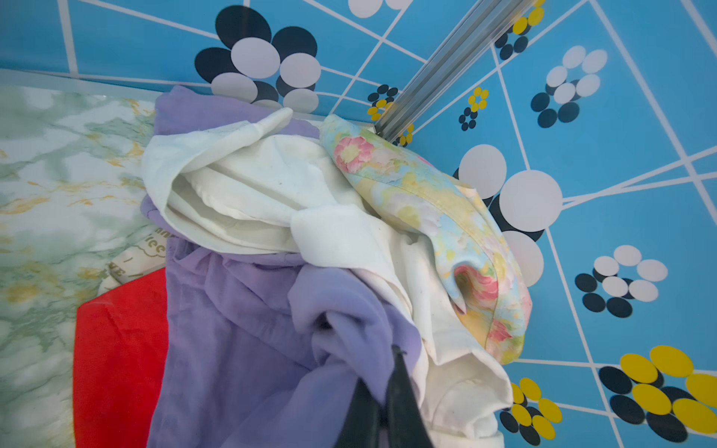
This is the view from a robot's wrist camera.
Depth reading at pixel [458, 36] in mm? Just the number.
348
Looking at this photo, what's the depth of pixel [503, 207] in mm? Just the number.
361
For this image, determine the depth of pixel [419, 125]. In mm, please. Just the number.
462
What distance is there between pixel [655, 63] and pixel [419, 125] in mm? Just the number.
293
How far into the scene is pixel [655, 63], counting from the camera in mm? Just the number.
236
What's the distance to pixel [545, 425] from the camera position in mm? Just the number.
347
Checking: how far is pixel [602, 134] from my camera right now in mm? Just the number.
270
